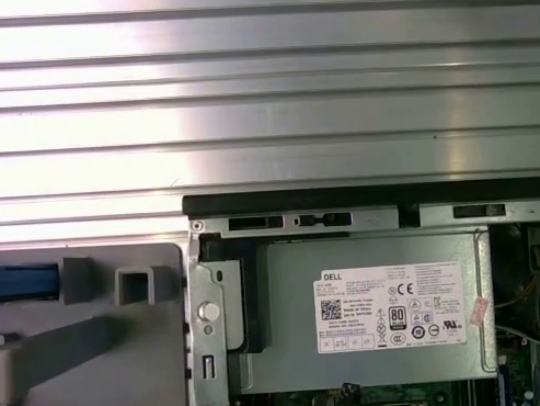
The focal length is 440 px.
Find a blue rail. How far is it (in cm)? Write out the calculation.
Pixel: (1, 282)
Edge pixels: (9, 266), (9, 302)
Apparent size = 302 - 266 = 36 px
Actual size ≈ 2.4 cm
Depth = focal length × actual size / apparent size = 440 × 2.4 / 36 = 29.3 cm
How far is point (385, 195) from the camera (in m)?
0.213
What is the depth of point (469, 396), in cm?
36.0
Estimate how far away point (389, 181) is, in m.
0.384
